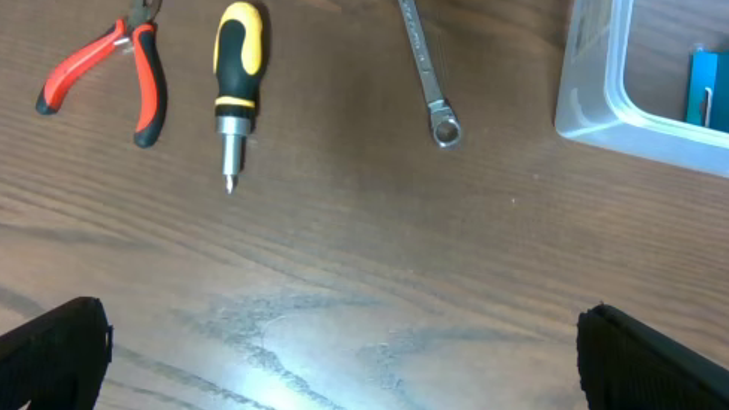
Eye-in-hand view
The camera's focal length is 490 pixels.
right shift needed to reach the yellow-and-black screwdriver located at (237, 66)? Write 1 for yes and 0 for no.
0
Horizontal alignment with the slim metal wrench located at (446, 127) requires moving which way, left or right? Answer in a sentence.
Measured against the claw, the slim metal wrench located at (446, 127) lies right.
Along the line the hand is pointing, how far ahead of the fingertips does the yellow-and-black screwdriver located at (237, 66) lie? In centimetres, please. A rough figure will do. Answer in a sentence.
Depth-wise, along the approach, the yellow-and-black screwdriver located at (237, 66) lies in front of the fingers by 22 cm.
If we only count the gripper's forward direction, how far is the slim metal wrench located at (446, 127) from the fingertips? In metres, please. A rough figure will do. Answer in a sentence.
The axial distance from the jaws to the slim metal wrench located at (446, 127) is 0.22 m.
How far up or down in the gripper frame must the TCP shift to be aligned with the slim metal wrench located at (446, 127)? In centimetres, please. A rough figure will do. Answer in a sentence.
For the arm to point straight at the slim metal wrench located at (446, 127), its up/down shift in gripper coordinates is 5 cm down.
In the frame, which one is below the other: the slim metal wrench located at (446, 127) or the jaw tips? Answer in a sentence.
The jaw tips appear below the slim metal wrench located at (446, 127) in the frame.
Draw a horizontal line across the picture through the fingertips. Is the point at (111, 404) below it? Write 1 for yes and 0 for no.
1.
